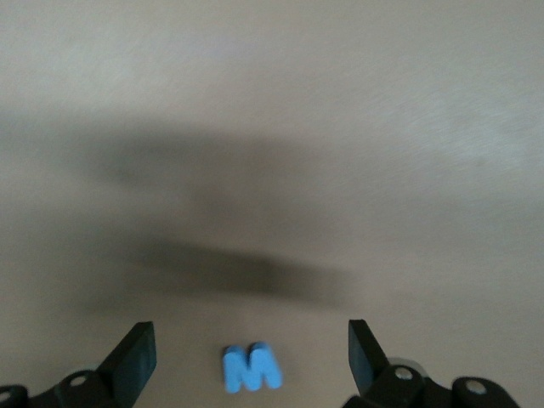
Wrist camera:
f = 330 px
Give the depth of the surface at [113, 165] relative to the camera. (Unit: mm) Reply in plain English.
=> Maybe 216 millimeters.
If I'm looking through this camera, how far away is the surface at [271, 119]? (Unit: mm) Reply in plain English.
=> Estimated at 198 millimeters.
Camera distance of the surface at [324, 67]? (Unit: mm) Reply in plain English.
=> Its depth is about 189 millimeters.
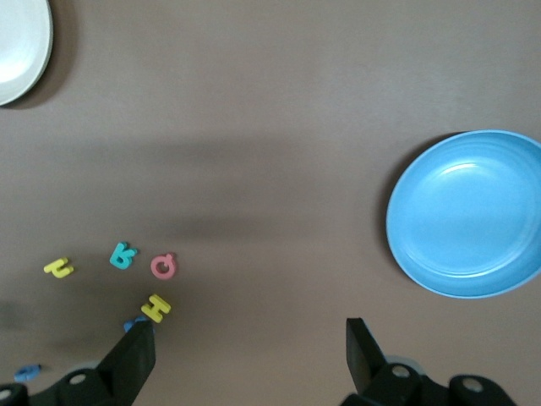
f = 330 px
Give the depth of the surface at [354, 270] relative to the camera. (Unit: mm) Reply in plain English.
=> Maybe 418 millimeters.
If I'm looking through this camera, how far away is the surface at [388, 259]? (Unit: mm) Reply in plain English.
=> Estimated at 411 millimeters.
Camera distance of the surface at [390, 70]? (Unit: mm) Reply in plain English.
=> Its depth is about 364 millimeters.
